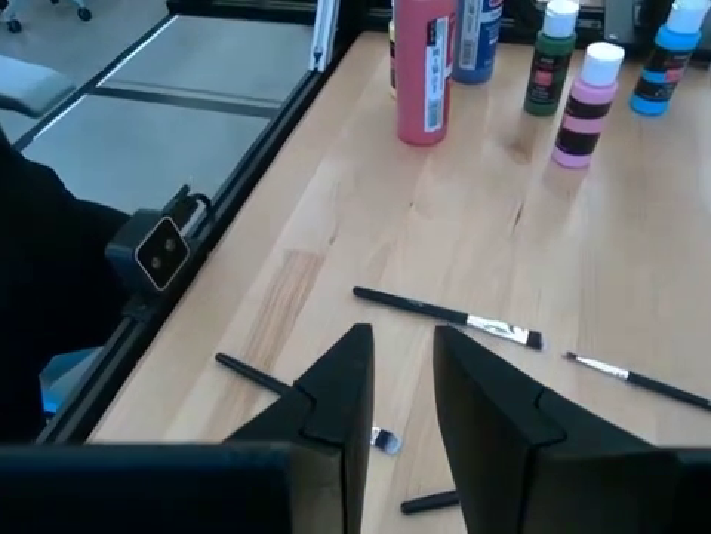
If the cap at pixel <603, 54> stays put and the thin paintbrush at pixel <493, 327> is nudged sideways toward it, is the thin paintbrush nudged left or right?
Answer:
right
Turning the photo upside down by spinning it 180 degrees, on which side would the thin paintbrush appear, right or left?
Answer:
left
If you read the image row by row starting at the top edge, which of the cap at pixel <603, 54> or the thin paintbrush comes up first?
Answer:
the cap
